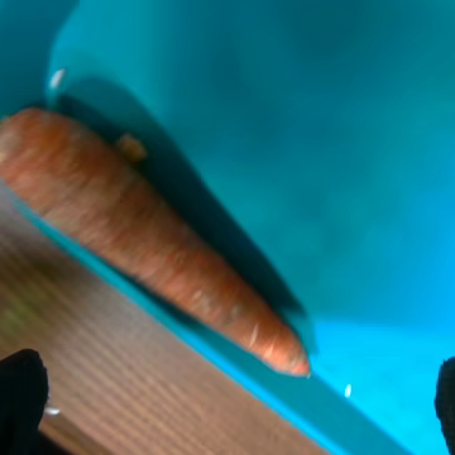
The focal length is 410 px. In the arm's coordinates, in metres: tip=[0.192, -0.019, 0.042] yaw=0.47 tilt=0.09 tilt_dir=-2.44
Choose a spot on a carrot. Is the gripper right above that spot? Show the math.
Carrot: pixel (71, 176)
Spot straight below the gripper: (253, 260)
Offset right in the image ≈ -0.047 m
Offset up in the image ≈ 0.036 m
Image right, in the arm's axes = (cos(yaw), sin(yaw)) = (cos(0.47), sin(0.47)) = (0.892, 0.453)
Image up, in the arm's axes = (-sin(yaw), cos(yaw)) = (-0.453, 0.892)
Move = offset right × image right + offset up × image up = -0.047 × (0.892, 0.453) + 0.036 × (-0.453, 0.892) = (-0.058, 0.011) m
New position = tip + move = (0.192, -0.019) + (-0.058, 0.011) = (0.134, -0.008) m
Distance to move = √((-0.058)² + 0.011²) = 0.059 m
Lined up (within 0.02 m)? 0.059 ≥ 0.02, so no
